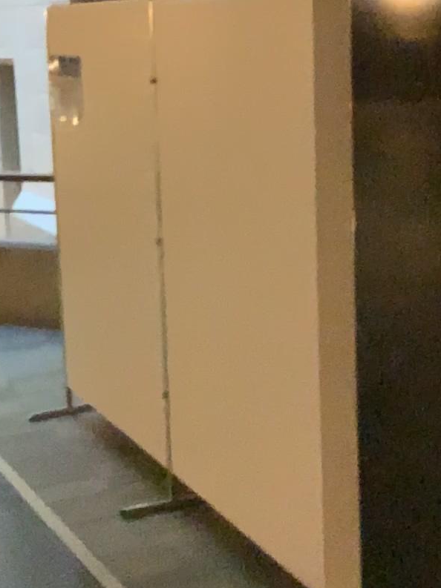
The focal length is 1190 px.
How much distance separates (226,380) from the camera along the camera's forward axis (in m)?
4.07

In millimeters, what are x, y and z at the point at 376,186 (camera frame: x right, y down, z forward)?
(326, -227, 2513)

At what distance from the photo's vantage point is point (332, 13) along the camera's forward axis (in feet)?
8.32

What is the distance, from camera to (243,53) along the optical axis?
359 centimetres

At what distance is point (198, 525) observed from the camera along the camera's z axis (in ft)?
14.6

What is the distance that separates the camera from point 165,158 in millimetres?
4412

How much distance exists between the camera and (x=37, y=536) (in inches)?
166

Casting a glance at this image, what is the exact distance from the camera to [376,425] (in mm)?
2682

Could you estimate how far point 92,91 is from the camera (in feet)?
16.0

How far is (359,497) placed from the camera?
279 cm
